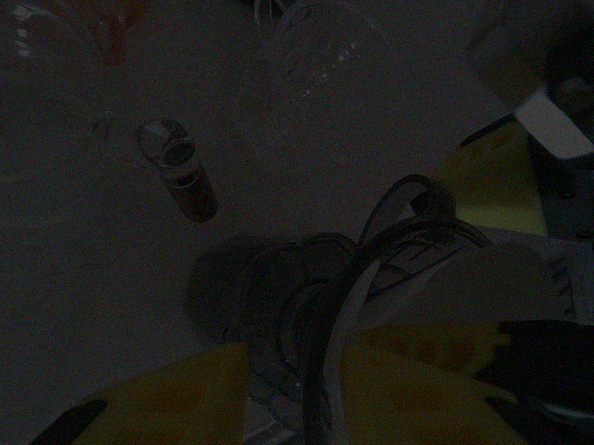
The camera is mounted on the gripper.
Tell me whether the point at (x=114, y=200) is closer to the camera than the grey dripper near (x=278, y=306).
no

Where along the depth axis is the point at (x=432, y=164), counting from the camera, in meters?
0.380 metres

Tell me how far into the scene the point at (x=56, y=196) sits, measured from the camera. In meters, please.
0.214 metres

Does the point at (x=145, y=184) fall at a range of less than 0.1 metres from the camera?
no

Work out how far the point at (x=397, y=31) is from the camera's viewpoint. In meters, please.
0.367 metres

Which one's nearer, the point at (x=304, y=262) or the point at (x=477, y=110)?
the point at (x=304, y=262)

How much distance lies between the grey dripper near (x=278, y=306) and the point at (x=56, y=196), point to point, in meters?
0.151 metres

